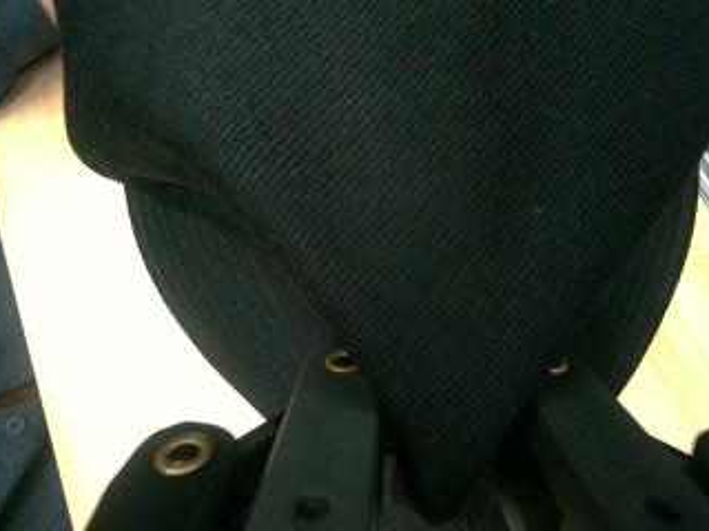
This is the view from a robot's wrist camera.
Q1. which one closer to camera, the spot at pixel (25, 310) or the spot at pixel (428, 178)? Format: JSON
A1. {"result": "spot at pixel (428, 178)"}

Q2. Determine whether the spot at pixel (450, 392) is located at a distance greater than 100 mm from the camera. Format: JSON
A2. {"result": false}

Q3. From the camera's point of view, which is nearer: the spot at pixel (495, 193) or the spot at pixel (38, 266)? Format: JSON
A3. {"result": "spot at pixel (495, 193)"}

Q4. Estimate the distance between the camera and the spot at pixel (555, 262). (Unit: mm) Format: JSON
A4. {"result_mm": 66}

